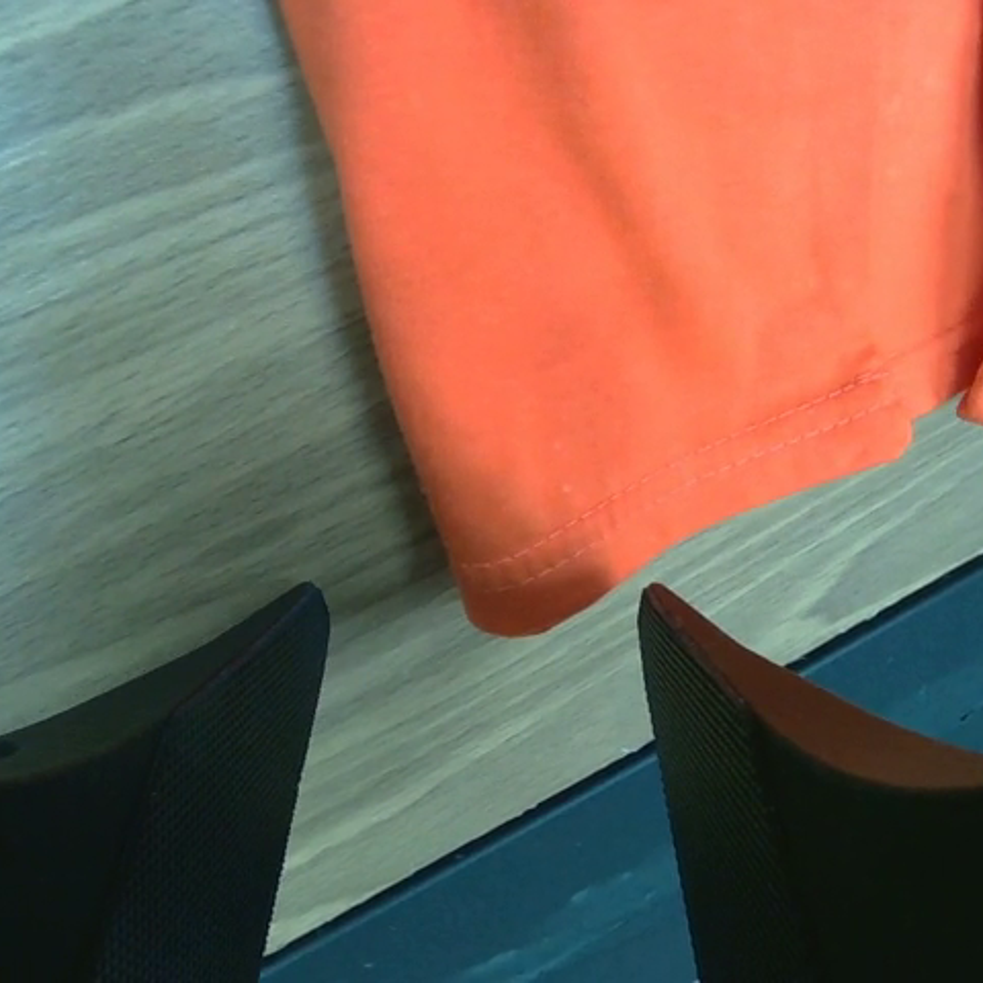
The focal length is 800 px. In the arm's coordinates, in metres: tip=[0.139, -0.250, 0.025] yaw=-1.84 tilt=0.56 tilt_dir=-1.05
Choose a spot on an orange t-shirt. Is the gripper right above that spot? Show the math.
Orange t-shirt: at (685, 246)
Where the gripper would land: (476, 602)
Offset right in the image ≈ 0.044 m
Offset up in the image ≈ 0.060 m
Image right, in the arm's axes = (cos(yaw), sin(yaw)) = (cos(-1.84), sin(-1.84)) = (-0.266, -0.964)
Image up, in the arm's axes = (-sin(yaw), cos(yaw)) = (0.964, -0.266)
Move = offset right * image right + offset up * image up = 0.044 * (-0.266, -0.964) + 0.060 * (0.964, -0.266) = (0.046, -0.058) m
New position = tip + move = (0.139, -0.250) + (0.046, -0.058) = (0.185, -0.308) m
Distance to move = sqrt(0.046^2 + (-0.058)^2) = 0.074 m
Lined up (within 0.02 m)? 0.074 >= 0.02, so no
